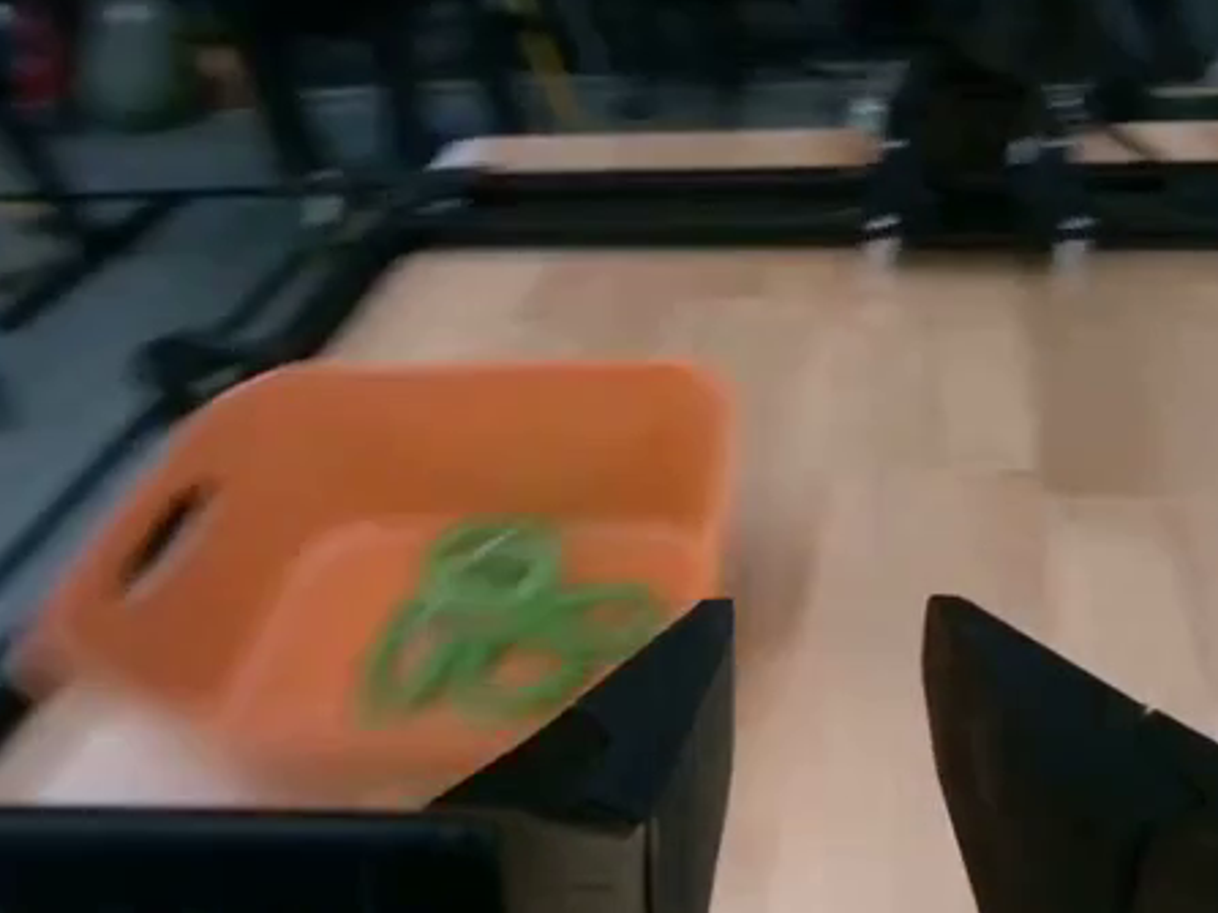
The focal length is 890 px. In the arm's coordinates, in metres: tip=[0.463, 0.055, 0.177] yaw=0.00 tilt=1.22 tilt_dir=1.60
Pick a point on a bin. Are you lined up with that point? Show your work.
Bin: at (467, 399)
Where the gripper would land if it went straight down: below the picture
Gap right in the picture ~ -0.124 m
Gap up in the picture ~ 0.211 m
Picture right, in the arm's axes = (cos(yaw), sin(yaw)) = (cos(0.00), sin(0.00)) = (1.000, 0.000)
Picture up, in the arm's axes = (-sin(yaw), cos(yaw)) = (0.000, 1.000)
Move = gap right * picture right + gap up * picture up = -0.124 * (1.000, 0.000) + 0.211 * (0.000, 1.000) = (-0.124, 0.211) m
Target = tip + move = (0.463, 0.055) + (-0.124, 0.211) = (0.339, 0.266) m
Length of the move = sqrt((-0.124)**2 + 0.211**2) = 0.245 m
Lined up (within 0.02 m)? 0.245 >= 0.02, so no
